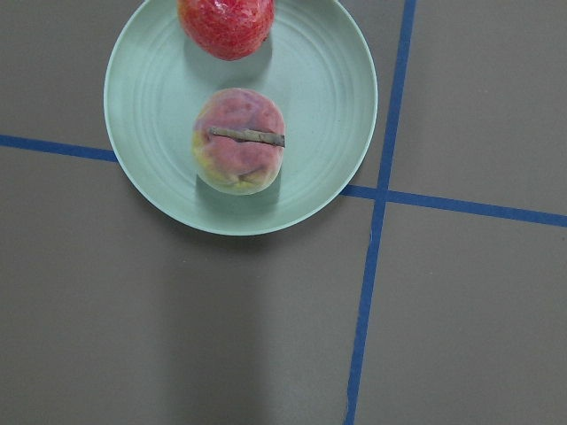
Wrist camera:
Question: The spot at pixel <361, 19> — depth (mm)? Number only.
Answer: 369

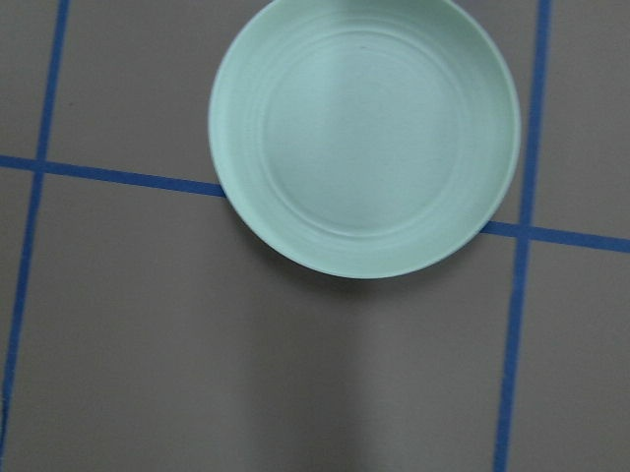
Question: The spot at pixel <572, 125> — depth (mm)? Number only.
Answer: 356

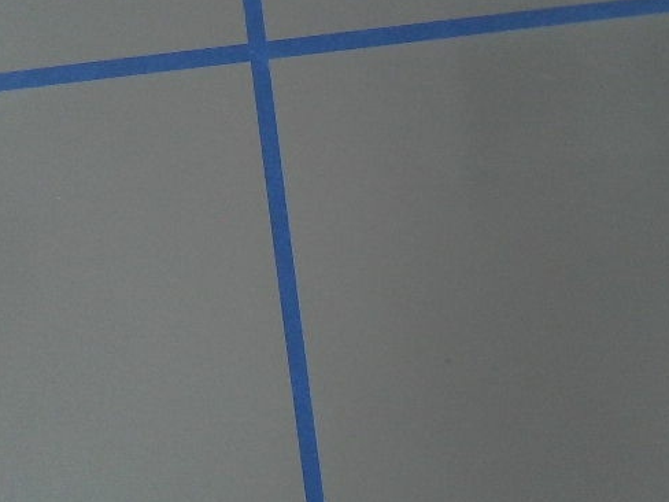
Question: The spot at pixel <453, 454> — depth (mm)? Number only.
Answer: 364

